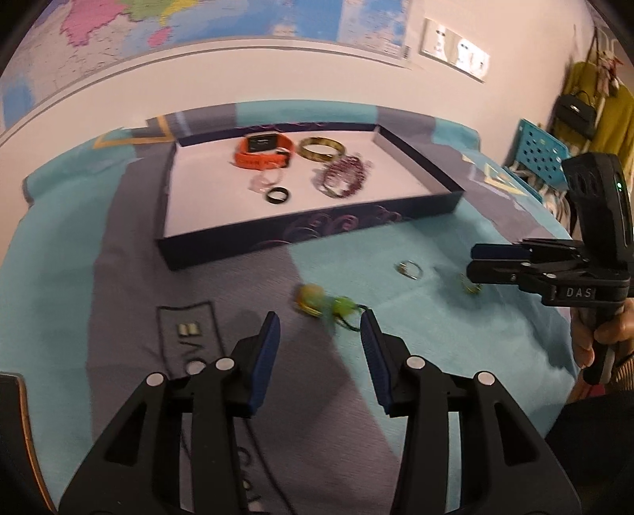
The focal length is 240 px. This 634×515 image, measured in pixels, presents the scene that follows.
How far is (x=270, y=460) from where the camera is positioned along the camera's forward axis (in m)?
0.088

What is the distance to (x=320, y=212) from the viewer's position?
0.171 metres

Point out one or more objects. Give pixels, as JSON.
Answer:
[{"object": "blue perforated crate", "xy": [541, 152]}, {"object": "gold-green ring", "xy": [471, 285]}, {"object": "orange watch", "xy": [263, 152]}, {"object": "gold bangle", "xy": [321, 148]}, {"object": "black ring", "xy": [278, 194]}, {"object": "purple beaded bracelet", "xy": [342, 176]}]

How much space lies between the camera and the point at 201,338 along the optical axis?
0.127 m

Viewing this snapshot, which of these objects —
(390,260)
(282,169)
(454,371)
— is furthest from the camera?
(282,169)

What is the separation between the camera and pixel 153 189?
0.691 feet

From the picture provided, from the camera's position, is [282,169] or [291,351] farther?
[282,169]

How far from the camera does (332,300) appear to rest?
0.522 ft

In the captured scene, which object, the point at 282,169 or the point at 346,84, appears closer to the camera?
the point at 282,169

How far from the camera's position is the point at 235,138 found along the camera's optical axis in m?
0.269

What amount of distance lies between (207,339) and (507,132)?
0.977 m

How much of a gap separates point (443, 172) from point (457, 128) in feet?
1.235

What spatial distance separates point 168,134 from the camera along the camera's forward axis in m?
0.280

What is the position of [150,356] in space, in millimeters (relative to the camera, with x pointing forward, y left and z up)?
(110, 100, -60)

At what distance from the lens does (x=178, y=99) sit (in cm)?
26.4

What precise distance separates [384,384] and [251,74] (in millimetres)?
402

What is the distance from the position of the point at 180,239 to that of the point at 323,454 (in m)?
0.151

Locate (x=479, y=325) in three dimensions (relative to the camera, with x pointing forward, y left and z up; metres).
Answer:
(0.157, -0.127, -0.055)
